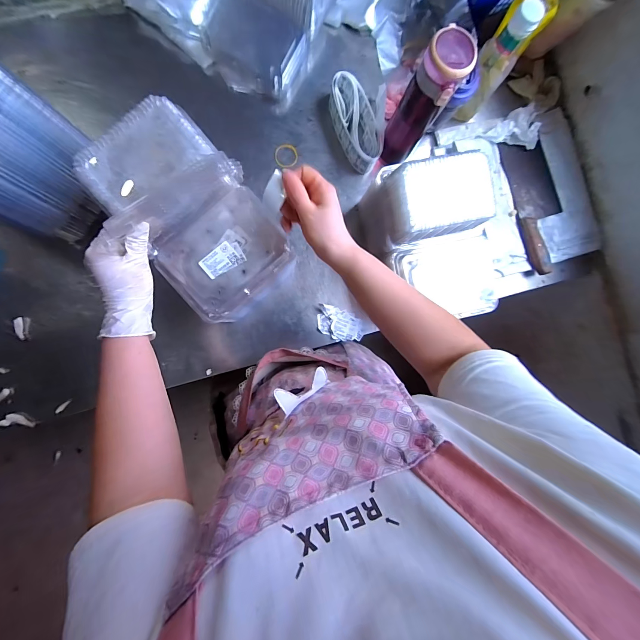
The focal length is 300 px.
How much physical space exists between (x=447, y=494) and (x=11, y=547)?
1.738 meters

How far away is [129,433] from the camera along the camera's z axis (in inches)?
12.10

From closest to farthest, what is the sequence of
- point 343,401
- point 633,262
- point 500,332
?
1. point 343,401
2. point 633,262
3. point 500,332

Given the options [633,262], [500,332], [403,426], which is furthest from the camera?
[500,332]

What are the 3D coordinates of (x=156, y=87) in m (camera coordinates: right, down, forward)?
(-0.328, -0.466, 0.604)

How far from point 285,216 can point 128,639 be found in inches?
15.28

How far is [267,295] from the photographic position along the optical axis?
1.916ft

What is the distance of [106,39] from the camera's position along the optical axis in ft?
1.857

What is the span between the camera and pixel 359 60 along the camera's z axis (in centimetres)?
61.5

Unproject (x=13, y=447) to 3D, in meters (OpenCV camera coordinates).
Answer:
(-1.162, 0.481, 1.143)

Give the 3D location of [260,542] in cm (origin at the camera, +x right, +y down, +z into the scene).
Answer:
(-4.1, 15.2, 20.7)

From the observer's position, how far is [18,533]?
1155 millimetres

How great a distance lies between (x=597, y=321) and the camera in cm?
71.4

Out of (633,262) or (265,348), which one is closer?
(265,348)

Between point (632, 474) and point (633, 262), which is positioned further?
point (633, 262)

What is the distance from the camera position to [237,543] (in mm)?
203

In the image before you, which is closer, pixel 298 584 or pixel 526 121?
pixel 298 584

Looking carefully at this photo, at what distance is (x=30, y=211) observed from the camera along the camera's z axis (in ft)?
1.437

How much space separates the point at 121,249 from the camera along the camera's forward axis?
346mm

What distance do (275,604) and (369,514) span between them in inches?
3.07

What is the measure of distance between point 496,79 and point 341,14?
32.8 centimetres

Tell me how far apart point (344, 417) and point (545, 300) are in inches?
30.98

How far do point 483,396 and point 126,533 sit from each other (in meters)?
0.339
